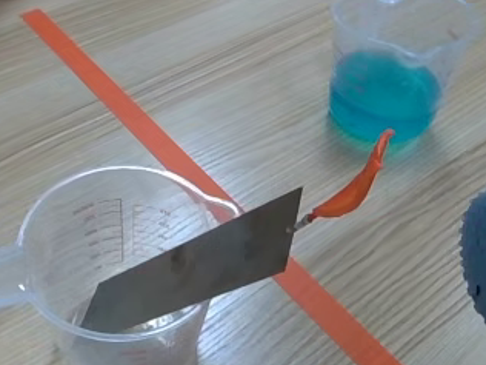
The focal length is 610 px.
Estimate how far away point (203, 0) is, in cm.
55.8
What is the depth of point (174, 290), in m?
0.253
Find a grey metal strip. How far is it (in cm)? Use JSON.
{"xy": [202, 273], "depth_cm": 23.5}
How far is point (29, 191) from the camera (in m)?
0.402
